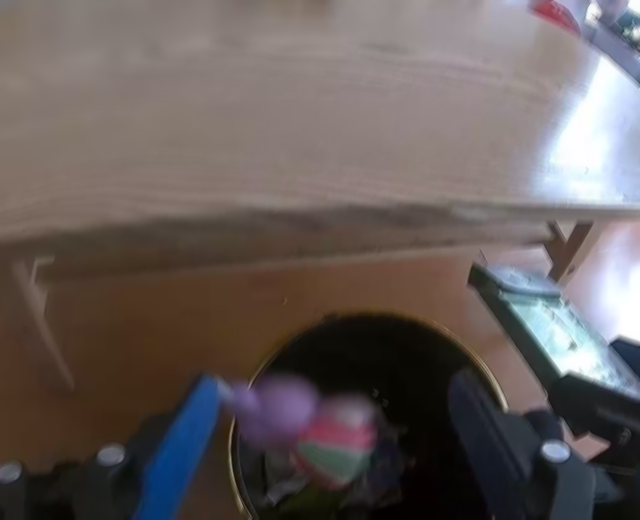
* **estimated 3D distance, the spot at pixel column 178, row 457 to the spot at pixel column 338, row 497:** 0.403 meters
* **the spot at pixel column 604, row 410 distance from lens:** 0.100 meters
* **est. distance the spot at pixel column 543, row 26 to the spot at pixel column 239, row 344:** 0.761 meters
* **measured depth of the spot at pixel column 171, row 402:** 0.509 meters
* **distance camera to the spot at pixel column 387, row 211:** 0.166 meters
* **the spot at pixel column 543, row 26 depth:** 0.501 meters
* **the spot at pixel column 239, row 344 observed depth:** 0.578 meters
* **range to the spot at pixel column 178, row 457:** 0.080 meters
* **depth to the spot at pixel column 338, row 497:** 0.400 meters
